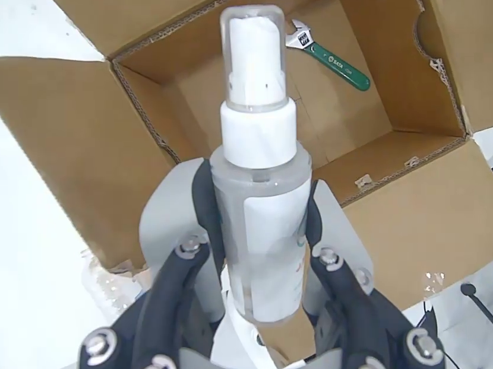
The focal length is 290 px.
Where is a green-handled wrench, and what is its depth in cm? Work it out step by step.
Location: (330, 62)
Edges: (292, 33), (369, 79)
Size in pixels = √((369 − 292)² + (79 − 33)²) = 90 px
Real size ≈ 13.5 cm
Distance = focal length × real size / size in pixels = 290 × 13.5 / 90 = 43.5 cm
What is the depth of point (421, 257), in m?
0.290
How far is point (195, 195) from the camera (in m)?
0.107
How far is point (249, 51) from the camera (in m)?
0.083
